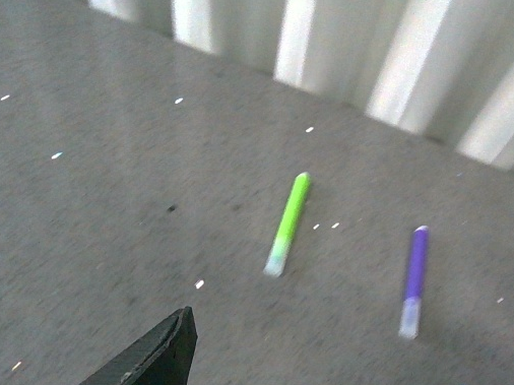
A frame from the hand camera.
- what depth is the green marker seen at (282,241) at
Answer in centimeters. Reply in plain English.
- Close to 39.8 cm.
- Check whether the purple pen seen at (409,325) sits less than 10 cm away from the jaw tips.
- nope
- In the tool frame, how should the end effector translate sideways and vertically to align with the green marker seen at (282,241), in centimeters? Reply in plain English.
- Move the gripper 4.3 cm left and 13.1 cm down.
